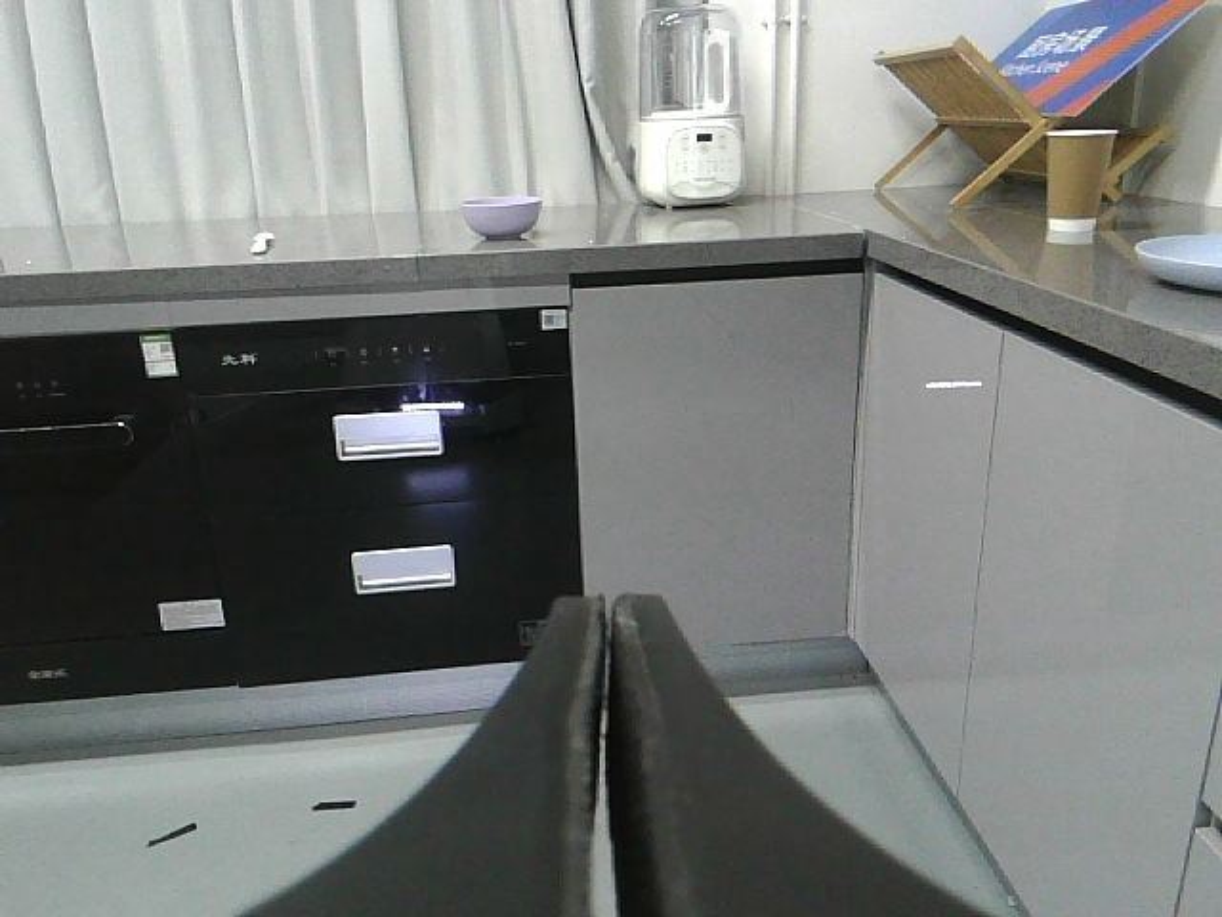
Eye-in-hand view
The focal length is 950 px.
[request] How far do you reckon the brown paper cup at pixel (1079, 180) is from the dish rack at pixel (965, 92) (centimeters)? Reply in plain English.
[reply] Measured in 3D, the distance from the brown paper cup at pixel (1079, 180) to the dish rack at pixel (965, 92) is 49.5 cm.
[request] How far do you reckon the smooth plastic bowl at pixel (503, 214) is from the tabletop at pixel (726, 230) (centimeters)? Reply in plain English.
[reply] Measured in 3D, the distance from the smooth plastic bowl at pixel (503, 214) to the tabletop at pixel (726, 230) is 35.8 cm.
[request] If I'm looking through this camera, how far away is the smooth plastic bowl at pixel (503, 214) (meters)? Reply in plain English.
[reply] The depth of the smooth plastic bowl at pixel (503, 214) is 1.485 m.
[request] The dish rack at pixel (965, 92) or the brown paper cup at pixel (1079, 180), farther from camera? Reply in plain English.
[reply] Of the dish rack at pixel (965, 92) and the brown paper cup at pixel (1079, 180), the more distant from the viewpoint is the dish rack.
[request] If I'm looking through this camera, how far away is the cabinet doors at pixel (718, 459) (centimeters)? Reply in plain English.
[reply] The z-distance from the camera to the cabinet doors at pixel (718, 459) is 156.5 cm.
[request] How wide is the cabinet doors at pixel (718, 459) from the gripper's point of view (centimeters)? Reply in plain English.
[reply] For the cabinet doors at pixel (718, 459), the width is 45.8 cm.
